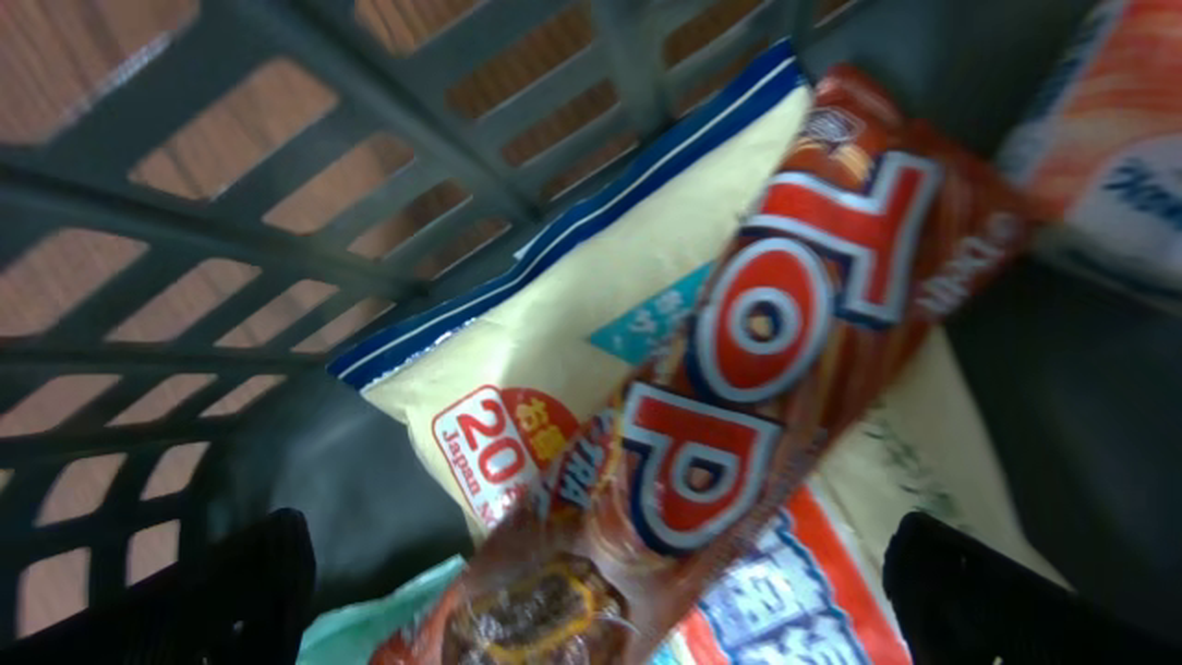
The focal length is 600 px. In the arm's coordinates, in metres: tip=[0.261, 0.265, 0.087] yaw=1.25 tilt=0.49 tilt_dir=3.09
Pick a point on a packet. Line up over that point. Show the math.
Packet: pixel (658, 495)
Going straight down, the gripper lands at: (607, 505)
Error right in the picture ≈ 0.010 m
Error up in the picture ≈ 0.002 m
Picture right, in the arm's axes = (cos(yaw), sin(yaw)) = (cos(1.25), sin(1.25)) = (0.315, 0.949)
Picture up, in the arm's axes = (-sin(yaw), cos(yaw)) = (-0.949, 0.315)
Move = error right × picture right + error up × picture up = 0.010 × (0.315, 0.949) + 0.002 × (-0.949, 0.315) = (0.001, 0.010) m
Goal = tip + move = (0.261, 0.265) + (0.001, 0.010) = (0.262, 0.275) m
Distance to move = √(0.001² + 0.010²) = 0.010 m
Lined up to begin with (within 0.02 m)? 0.010 < 0.02, so yes
